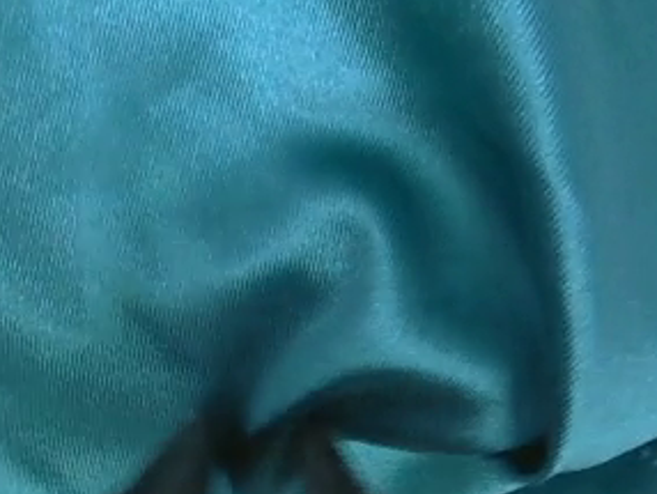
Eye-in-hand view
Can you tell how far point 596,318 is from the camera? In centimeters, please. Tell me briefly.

Looking through the camera, point 596,318 is about 12.2 centimeters away.

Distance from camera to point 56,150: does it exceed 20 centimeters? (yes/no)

No.

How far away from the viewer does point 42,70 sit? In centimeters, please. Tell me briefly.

The camera is separated from point 42,70 by 12.5 centimeters.

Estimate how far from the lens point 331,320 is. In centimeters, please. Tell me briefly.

Seen from the camera, point 331,320 lies at a depth of 13.1 centimeters.

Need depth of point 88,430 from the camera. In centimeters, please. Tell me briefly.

The z-distance from the camera to point 88,430 is 14.2 centimeters.

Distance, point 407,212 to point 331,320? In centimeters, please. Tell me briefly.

The segment joining point 407,212 and point 331,320 has a length of 1.9 centimeters.

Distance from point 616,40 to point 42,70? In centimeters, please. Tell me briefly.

The distance of point 42,70 from point 616,40 is about 7.8 centimeters.

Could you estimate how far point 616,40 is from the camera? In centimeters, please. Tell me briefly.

From the viewpoint of this photo, point 616,40 is 12.3 centimeters away.

